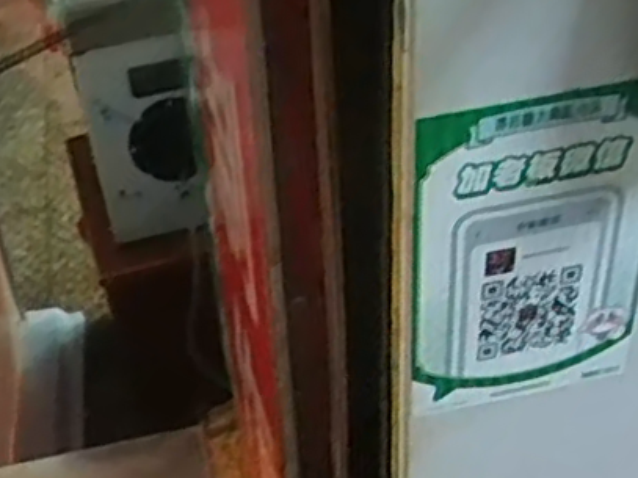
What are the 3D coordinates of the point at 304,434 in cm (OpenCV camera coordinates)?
(-1.1, 15.5, 75.3)

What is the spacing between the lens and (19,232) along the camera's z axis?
2.450m

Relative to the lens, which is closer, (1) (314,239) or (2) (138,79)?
(1) (314,239)

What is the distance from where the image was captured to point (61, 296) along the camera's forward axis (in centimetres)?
227.5

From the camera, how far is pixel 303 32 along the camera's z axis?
21.20 inches

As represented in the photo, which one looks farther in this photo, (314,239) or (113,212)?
(113,212)

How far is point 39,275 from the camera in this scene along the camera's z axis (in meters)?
2.314

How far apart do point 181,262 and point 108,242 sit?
0.439ft

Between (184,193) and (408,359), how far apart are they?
3.193ft

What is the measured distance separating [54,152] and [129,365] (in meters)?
1.067

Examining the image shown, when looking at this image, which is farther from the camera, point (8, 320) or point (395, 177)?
point (8, 320)

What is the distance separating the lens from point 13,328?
1.980 meters

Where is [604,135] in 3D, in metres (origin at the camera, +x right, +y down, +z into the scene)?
(0.171, -0.062, 0.582)

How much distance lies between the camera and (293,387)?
28.27 inches

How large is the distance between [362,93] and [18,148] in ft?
7.973

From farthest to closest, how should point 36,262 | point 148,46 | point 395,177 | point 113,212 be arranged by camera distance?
point 36,262 > point 113,212 > point 148,46 > point 395,177

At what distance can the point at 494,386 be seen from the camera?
0.679 metres

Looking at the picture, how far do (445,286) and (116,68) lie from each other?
94.4 centimetres

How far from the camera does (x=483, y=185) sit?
1.883ft

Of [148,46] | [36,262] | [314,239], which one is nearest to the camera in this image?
[314,239]

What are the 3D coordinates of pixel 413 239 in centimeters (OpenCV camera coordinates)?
(5.8, 0.0, 59.1)

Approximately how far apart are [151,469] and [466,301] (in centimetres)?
34.4

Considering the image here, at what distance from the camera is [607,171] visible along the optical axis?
60.2 cm
